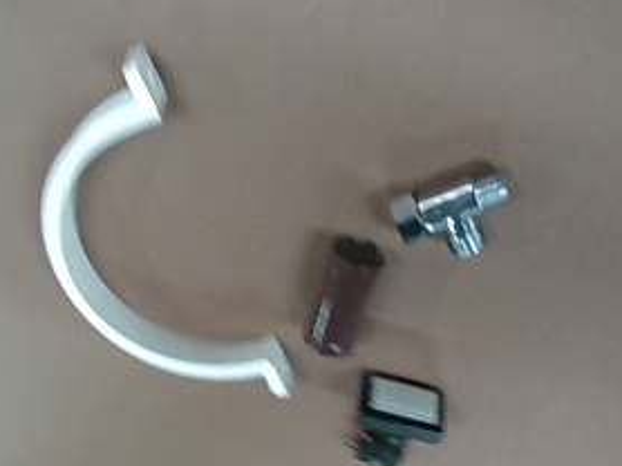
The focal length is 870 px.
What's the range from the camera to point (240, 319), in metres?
Its depth is about 0.50 metres.
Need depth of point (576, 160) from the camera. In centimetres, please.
Approximately 43 centimetres.
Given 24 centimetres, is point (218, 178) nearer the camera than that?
No.
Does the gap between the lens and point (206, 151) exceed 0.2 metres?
Yes.
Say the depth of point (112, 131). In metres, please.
It's about 0.43 metres away.
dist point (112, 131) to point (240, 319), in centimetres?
I get 13 centimetres.
